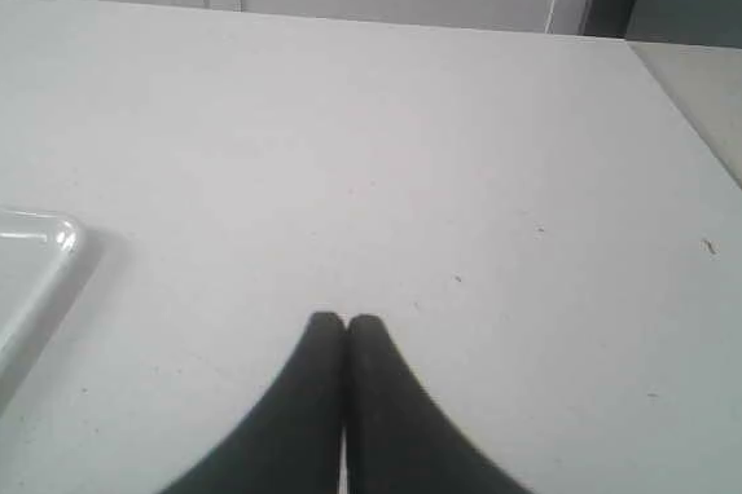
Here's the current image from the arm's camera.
How far left/right must the TCP travel to sit in line with the tray located at (x=11, y=265)?
A) 187 millimeters right B) 187 millimeters left
Answer:
B
Checking: how far is the tray located at (x=11, y=265) from my camera right now?
A) 1642 millimeters B) 173 millimeters C) 775 millimeters D) 366 millimeters
Answer:
D
